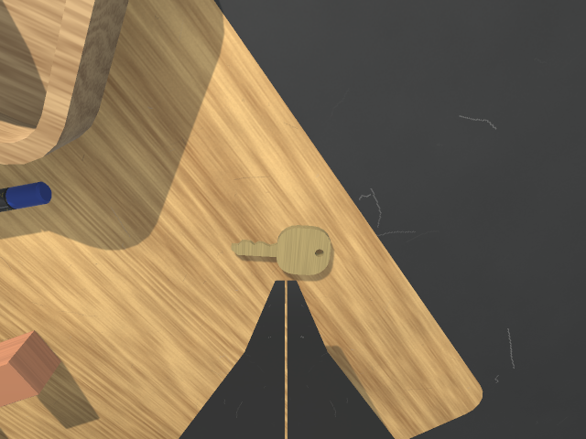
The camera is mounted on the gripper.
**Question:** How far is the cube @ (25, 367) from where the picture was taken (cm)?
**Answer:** Depth: 19.4 cm.

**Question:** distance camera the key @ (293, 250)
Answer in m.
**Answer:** 0.184 m or so.

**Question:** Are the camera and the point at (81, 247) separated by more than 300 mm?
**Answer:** Nope

